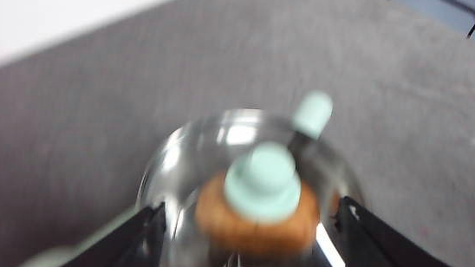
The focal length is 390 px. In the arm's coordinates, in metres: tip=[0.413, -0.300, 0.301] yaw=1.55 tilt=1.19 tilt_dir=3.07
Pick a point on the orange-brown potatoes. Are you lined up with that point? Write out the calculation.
Orange-brown potatoes: pixel (254, 226)
Spot straight below the gripper: below the picture
Offset right in the picture: about 0.014 m
Offset up in the picture: about 0.068 m
Picture right, in the arm's axes = (cos(yaw), sin(yaw)) = (cos(1.55), sin(1.55)) = (0.021, 1.000)
Picture up, in the arm's axes = (-sin(yaw), cos(yaw)) = (-1.000, 0.021)
Move = offset right * picture right + offset up * picture up = 0.014 * (0.021, 1.000) + 0.068 * (-1.000, 0.021) = (-0.068, 0.015) m
Goal = tip + move = (0.413, -0.300) + (-0.068, 0.015) = (0.345, -0.285) m
Length of the move = sqrt((-0.068)^2 + 0.015^2) = 0.070 m
Lined up (within 0.02 m)? 0.070 >= 0.02, so no
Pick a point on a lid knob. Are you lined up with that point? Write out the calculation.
Lid knob: pixel (263, 181)
Spot straight below the gripper: below the picture
Offset right in the picture: about 0.014 m
Offset up in the picture: about 0.073 m
Picture right, in the arm's axes = (cos(yaw), sin(yaw)) = (cos(1.55), sin(1.55)) = (0.021, 1.000)
Picture up, in the arm's axes = (-sin(yaw), cos(yaw)) = (-1.000, 0.021)
Move = offset right * picture right + offset up * picture up = 0.014 * (0.021, 1.000) + 0.073 * (-1.000, 0.021) = (-0.073, 0.016) m
Goal = tip + move = (0.413, -0.300) + (-0.073, 0.016) = (0.340, -0.284) m
Length of the move = sqrt((-0.073)^2 + 0.016^2) = 0.075 m
Lined up (within 0.02 m)? 0.075 >= 0.02, so no
